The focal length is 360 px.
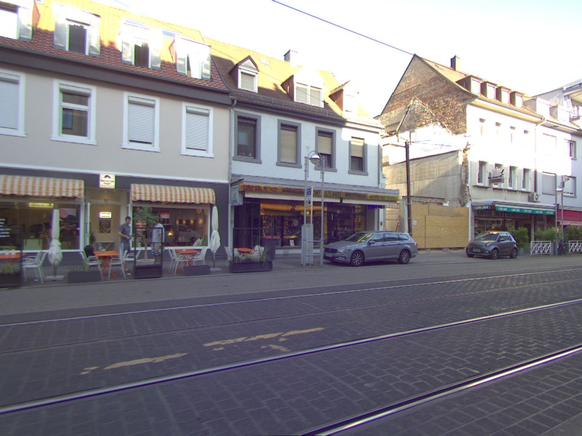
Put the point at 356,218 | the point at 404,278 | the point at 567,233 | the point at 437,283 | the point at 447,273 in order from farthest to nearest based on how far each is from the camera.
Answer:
the point at 567,233, the point at 356,218, the point at 447,273, the point at 404,278, the point at 437,283

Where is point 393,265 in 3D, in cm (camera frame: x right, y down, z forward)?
(425, 188, 1479)

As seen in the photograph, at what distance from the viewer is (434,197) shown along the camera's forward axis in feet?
78.4

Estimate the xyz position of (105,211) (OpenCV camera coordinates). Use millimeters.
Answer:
(-8259, -285, 16108)

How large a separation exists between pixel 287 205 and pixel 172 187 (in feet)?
19.0

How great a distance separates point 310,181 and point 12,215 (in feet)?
46.3

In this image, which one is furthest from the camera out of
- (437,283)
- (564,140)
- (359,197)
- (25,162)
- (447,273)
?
(564,140)

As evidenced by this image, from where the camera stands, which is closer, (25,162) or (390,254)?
(25,162)

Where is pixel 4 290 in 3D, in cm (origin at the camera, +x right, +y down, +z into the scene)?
(-647, 159, 821)

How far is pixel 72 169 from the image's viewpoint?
13.7 metres

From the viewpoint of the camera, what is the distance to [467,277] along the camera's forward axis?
10.2 meters

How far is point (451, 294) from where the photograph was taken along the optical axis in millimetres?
7615

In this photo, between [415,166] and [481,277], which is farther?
[415,166]

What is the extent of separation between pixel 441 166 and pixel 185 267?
21867 mm

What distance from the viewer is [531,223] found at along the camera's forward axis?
2952 cm

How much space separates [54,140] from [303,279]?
10.6 m

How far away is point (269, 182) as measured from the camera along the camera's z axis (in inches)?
627

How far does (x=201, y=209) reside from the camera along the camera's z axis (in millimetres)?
16910

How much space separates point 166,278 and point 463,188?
72.7 ft

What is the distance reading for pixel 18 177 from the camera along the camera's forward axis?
41.2ft

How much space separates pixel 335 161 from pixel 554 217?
21175 millimetres

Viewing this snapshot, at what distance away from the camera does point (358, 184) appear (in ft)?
60.1

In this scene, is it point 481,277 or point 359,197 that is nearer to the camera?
point 481,277
